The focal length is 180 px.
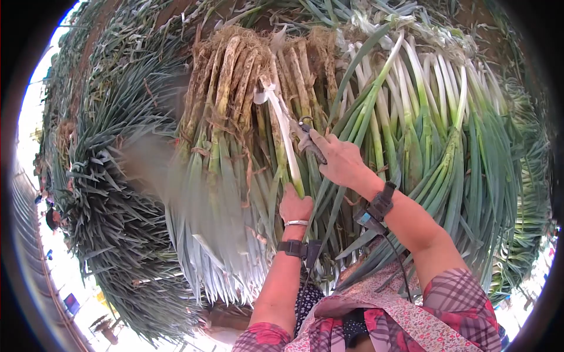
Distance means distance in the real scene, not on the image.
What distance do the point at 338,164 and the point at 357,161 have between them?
0.039 metres

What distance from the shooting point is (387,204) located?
0.280 metres

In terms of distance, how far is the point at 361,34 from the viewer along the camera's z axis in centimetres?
45.2

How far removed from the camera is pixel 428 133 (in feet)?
1.276

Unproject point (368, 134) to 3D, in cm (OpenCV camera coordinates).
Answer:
(24.3, -14.2, 49.9)

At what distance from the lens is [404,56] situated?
0.423m

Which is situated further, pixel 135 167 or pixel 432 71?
pixel 135 167

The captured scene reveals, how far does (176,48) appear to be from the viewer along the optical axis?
31.60 inches

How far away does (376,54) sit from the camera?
0.454 meters

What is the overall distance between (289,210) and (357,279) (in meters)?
0.355

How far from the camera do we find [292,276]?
342 millimetres

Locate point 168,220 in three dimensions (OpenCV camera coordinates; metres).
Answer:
(-0.384, 0.126, 0.475)

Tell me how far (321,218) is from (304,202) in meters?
0.143

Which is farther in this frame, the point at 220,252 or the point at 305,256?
the point at 220,252

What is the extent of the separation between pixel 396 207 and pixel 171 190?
580mm

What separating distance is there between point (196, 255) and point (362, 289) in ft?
1.827

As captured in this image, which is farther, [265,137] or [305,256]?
[265,137]

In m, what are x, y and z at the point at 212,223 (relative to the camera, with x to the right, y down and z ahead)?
(-0.219, 0.121, 0.479)

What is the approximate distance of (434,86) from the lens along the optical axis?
41.4cm

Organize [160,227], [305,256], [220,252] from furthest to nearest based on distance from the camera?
[160,227] → [220,252] → [305,256]

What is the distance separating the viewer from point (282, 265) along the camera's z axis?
0.349 metres

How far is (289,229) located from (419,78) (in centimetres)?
59.4

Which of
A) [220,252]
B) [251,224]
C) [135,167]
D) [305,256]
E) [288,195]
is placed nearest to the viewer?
[305,256]
